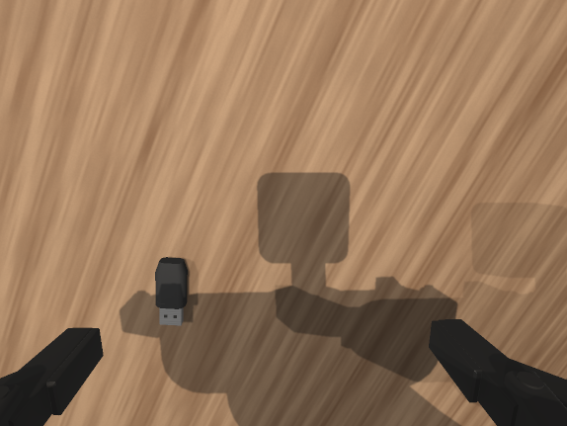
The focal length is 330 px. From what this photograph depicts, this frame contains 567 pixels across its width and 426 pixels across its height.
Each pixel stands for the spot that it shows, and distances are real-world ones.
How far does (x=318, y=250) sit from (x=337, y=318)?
0.147ft

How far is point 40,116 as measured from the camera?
0.526ft

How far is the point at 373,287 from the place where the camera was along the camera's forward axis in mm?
194

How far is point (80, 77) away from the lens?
15.7cm

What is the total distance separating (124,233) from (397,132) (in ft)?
0.501

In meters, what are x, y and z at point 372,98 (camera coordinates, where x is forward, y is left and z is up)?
(0.166, -0.044, 0.057)

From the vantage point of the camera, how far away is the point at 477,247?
0.626 feet

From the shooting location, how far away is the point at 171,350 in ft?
0.651

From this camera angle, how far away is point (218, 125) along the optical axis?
166 mm

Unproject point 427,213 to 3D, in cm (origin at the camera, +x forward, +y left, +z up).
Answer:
(18.4, -7.8, 0.0)

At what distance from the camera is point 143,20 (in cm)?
15.2

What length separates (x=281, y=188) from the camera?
176 millimetres

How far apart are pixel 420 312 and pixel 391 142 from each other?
102mm

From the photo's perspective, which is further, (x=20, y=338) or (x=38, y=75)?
(x=20, y=338)

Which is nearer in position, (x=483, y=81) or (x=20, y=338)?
(x=483, y=81)

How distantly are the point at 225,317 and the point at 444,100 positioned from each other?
0.166 metres

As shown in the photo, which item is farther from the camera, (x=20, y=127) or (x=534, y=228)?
(x=534, y=228)
